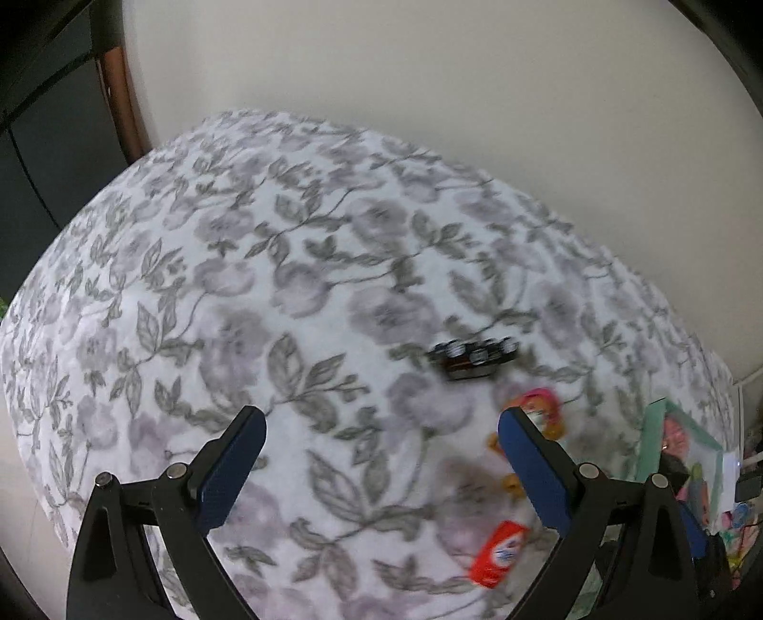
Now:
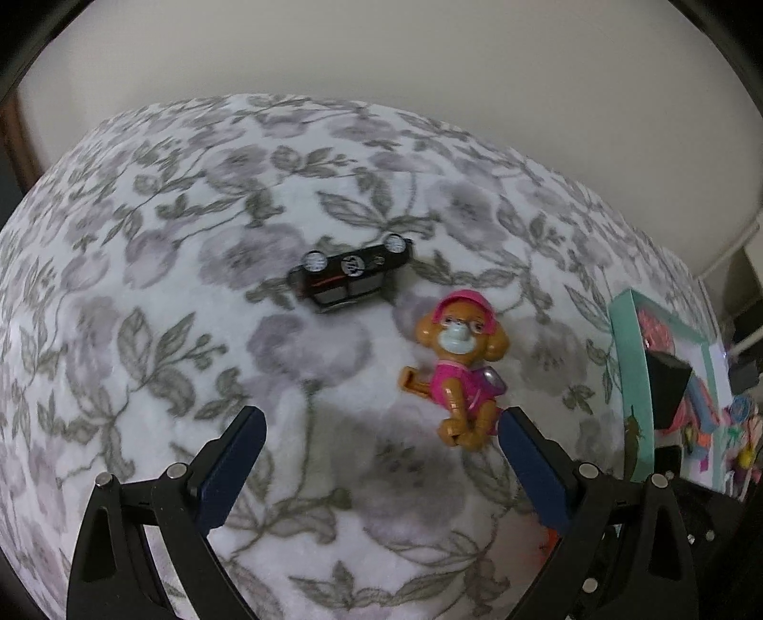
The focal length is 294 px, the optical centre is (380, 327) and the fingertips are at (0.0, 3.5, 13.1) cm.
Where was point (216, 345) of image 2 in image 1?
[361, 385]
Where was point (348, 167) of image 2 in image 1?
[474, 249]
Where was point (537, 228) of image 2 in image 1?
[607, 333]
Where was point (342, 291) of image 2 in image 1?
[466, 371]
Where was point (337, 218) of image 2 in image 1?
[462, 300]
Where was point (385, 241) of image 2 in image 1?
[503, 342]
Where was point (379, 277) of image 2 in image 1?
[492, 367]
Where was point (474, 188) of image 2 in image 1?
[568, 292]
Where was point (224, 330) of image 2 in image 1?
[369, 375]
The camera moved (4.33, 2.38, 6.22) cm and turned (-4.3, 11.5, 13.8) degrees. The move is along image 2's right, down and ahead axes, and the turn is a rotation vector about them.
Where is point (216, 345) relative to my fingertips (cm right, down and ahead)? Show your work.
Same point in image 1: (361, 385)
Lens distortion: too large to triangulate
Depth ≈ 14.2 cm
Right of the camera ≈ -8.9 cm
Down from the camera ≈ 1.0 cm
Offset = (right, down, depth) - fingertips = (-8.9, 1.0, 14.2) - (0.0, 3.5, 13.1) = (-8.9, -2.5, 1.1) cm
Would the fingertips close on that exact spot? no
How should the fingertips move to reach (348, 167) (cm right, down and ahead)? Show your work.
Same point in image 1: (474, 249)
Lens distortion: too large to triangulate
Depth ≈ 22.6 cm
Right of the camera ≈ -2.7 cm
Down from the camera ≈ -13.9 cm
Offset = (right, down, depth) - fingertips = (-2.7, -13.9, 22.6) - (0.0, 3.5, 13.1) = (-2.7, -17.4, 9.5) cm
Would the fingertips close on that exact spot? no
